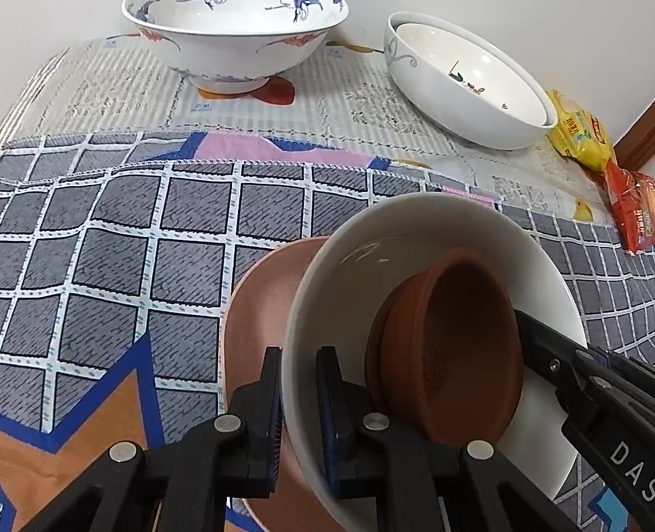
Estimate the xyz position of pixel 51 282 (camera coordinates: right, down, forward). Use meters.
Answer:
(-0.142, 0.008, 0.133)

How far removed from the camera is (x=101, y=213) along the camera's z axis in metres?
0.156

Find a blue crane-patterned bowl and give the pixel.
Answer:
[232, 30]

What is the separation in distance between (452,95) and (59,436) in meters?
0.327

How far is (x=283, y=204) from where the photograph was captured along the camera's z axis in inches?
7.57

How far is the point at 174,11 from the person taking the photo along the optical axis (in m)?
0.225

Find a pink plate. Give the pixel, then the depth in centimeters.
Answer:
(260,295), 13.7 centimeters

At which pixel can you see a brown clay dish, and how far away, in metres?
[453, 345], 0.127 metres

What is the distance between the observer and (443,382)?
124mm

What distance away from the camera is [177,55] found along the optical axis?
0.590 feet

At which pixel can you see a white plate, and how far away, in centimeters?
(348, 273), 11.5 centimeters

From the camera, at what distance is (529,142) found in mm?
263

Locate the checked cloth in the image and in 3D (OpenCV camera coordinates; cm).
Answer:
(83, 246), at (-12.6, -1.1, 14.4)

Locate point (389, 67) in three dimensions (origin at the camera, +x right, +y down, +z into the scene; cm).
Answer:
(6.1, -18.4, 27.6)

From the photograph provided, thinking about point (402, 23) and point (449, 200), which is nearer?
point (449, 200)

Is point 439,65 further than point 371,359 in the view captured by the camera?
Yes

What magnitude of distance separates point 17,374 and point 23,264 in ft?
0.226

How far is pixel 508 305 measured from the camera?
120mm

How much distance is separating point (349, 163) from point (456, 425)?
0.563 ft

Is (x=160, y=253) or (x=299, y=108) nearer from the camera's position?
(x=160, y=253)

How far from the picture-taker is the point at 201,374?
0.150 m

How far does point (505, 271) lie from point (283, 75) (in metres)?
0.260
